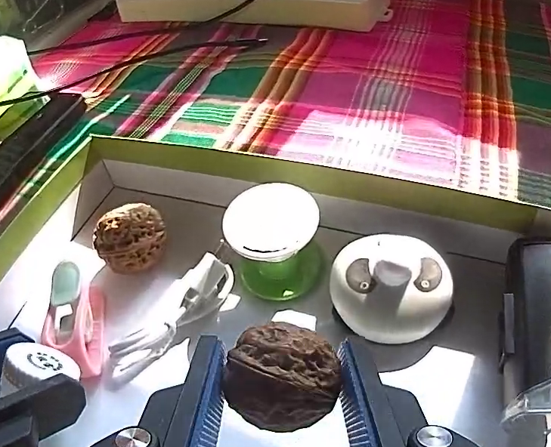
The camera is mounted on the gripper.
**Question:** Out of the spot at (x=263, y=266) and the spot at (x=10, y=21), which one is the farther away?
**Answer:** spot at (x=10, y=21)

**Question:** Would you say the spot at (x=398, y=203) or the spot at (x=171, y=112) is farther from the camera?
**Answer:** spot at (x=171, y=112)

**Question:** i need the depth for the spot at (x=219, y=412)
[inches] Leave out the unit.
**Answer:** 4.3

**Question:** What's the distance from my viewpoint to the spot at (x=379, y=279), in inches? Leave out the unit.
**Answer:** 6.1

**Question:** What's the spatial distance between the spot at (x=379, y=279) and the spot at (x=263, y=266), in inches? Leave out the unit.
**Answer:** 1.8

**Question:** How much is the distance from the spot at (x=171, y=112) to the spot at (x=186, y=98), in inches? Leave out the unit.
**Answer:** 0.6

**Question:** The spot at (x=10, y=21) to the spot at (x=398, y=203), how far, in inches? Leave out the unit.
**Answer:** 18.4

